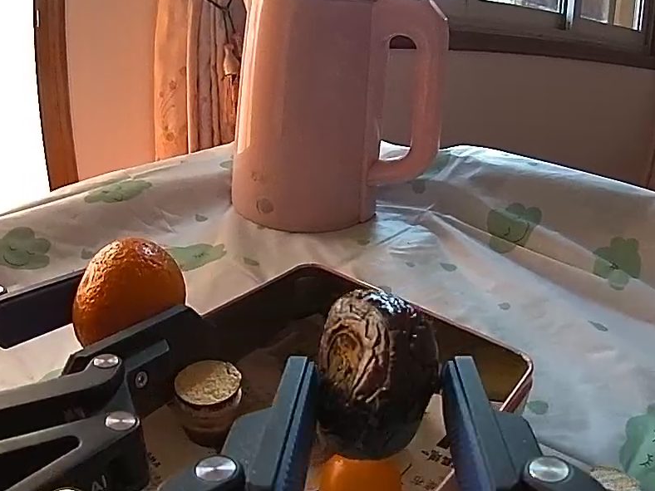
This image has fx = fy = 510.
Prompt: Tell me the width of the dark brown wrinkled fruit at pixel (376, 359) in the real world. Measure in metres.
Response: 0.027 metres

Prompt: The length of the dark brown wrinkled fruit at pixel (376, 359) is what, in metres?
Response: 0.039 metres

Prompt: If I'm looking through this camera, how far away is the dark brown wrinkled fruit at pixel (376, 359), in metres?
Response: 0.107 metres

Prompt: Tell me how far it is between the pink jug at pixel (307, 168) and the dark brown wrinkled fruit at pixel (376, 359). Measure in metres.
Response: 0.337 metres

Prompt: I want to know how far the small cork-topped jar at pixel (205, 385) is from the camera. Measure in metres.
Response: 0.222 metres

